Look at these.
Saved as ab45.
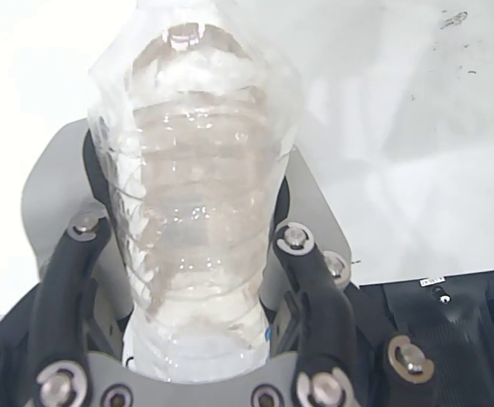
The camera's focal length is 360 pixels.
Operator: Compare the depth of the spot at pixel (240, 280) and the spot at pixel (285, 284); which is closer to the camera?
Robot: the spot at pixel (285, 284)
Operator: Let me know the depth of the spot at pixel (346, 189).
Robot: roughly 21.1 centimetres
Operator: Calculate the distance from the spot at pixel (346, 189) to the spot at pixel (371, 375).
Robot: roughly 14.0 centimetres
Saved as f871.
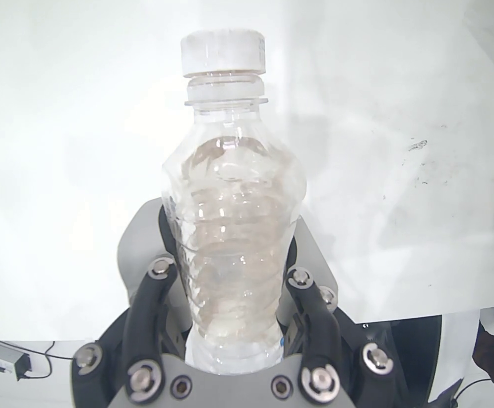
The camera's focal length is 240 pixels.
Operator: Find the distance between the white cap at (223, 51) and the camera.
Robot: roughly 8.6 centimetres
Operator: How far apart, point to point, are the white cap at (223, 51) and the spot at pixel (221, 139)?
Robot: roughly 3.0 centimetres
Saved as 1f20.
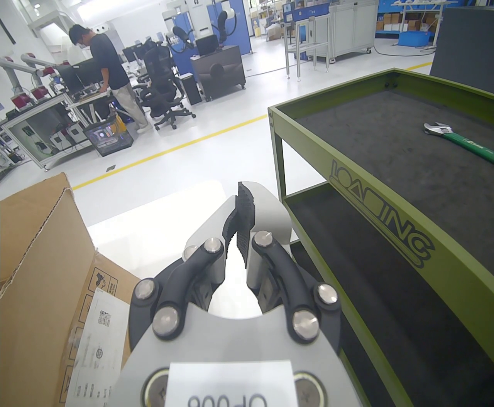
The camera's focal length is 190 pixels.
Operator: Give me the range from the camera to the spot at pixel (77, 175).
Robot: roughly 214.8 centimetres
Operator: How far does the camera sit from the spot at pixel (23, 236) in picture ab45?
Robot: roughly 22.5 centimetres
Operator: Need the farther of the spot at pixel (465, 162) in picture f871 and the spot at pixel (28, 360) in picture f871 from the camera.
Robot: the spot at pixel (28, 360) in picture f871
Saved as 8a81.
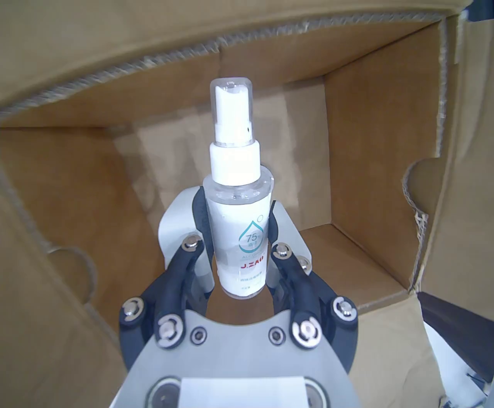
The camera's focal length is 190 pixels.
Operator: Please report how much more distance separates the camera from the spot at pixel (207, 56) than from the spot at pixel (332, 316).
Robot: roughly 3.0 centimetres
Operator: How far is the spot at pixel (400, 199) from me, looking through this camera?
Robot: roughly 17.0 centimetres
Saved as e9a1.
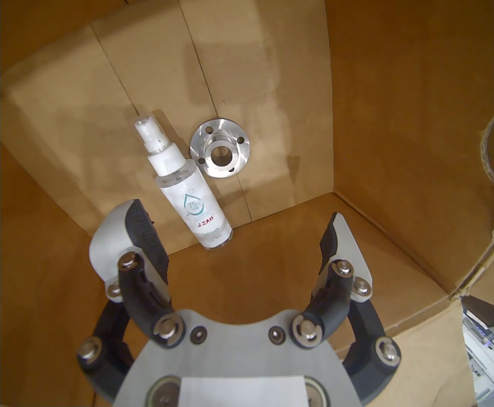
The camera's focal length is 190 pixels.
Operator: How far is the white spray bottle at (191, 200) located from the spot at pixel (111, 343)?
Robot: roughly 11.5 centimetres
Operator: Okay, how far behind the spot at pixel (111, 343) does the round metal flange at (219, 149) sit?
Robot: roughly 10.0 centimetres
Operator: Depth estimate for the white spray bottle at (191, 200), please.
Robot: roughly 16.8 centimetres
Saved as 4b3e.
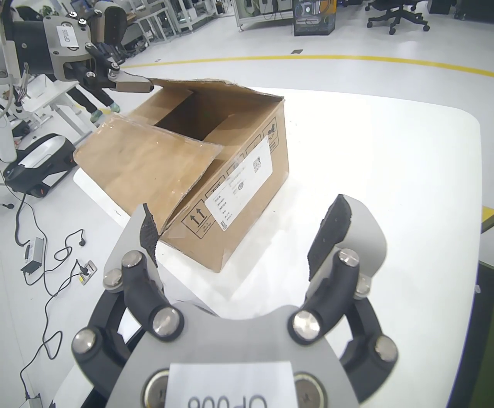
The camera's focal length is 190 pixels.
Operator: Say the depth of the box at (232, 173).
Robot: roughly 21.7 centimetres
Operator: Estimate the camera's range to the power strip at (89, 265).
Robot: roughly 113.9 centimetres
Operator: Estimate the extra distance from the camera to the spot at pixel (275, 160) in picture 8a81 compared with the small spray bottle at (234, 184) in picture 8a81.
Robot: roughly 16.7 centimetres
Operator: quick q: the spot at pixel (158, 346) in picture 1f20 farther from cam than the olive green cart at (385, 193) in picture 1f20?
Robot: no
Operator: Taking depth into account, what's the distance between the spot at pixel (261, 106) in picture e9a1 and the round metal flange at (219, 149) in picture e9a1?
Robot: roughly 5.6 centimetres
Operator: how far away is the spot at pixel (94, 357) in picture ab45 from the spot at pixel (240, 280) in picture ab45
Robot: roughly 5.7 centimetres
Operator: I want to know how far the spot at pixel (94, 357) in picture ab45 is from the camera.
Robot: roughly 6.7 centimetres
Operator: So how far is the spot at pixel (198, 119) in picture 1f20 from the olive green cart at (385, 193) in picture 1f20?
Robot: roughly 262.6 centimetres
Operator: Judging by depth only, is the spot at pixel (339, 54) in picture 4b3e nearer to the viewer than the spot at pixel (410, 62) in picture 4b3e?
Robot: no
